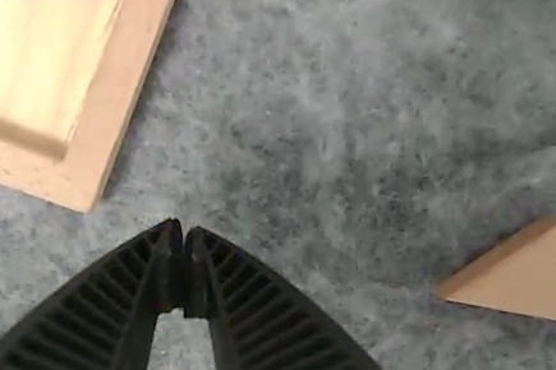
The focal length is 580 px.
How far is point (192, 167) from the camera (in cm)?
14.2
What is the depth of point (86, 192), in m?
0.13
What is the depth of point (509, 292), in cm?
13.8
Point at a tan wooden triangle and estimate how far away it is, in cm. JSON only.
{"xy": [534, 276], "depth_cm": 13.8}
